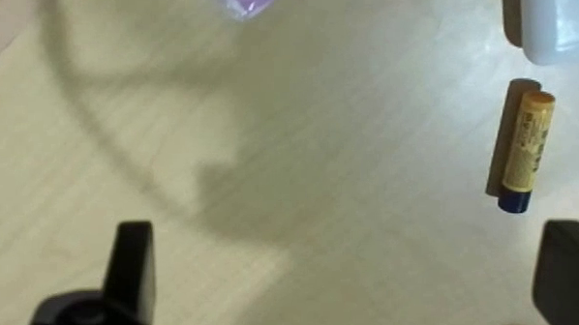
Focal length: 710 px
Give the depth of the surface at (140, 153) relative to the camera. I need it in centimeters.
That's 36.1 centimeters.
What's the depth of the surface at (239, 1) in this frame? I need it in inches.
The depth is 11.9 inches.
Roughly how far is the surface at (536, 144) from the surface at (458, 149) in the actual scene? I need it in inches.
Approximately 1.5 inches.
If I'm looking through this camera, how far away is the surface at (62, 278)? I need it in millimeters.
The depth is 393 millimeters.
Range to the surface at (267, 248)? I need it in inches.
16.0 inches from the camera.
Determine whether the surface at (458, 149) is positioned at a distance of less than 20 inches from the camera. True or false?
True
